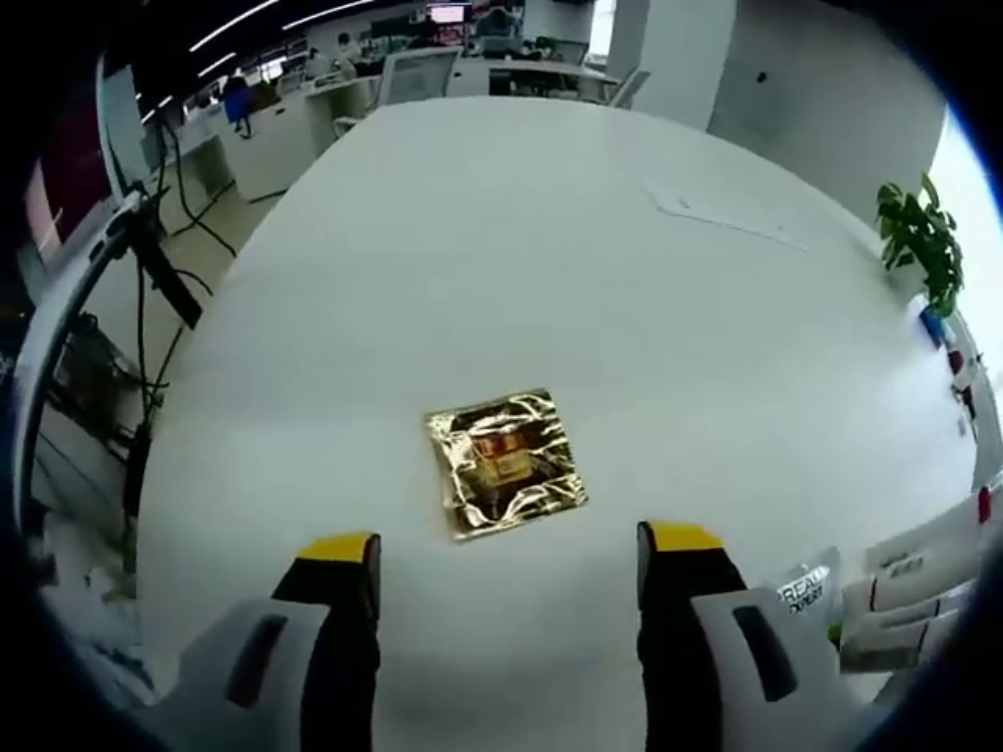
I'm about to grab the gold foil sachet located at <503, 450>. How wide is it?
I'd estimate 6.2 cm.
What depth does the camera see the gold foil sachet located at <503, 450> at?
Looks like 15.5 cm.
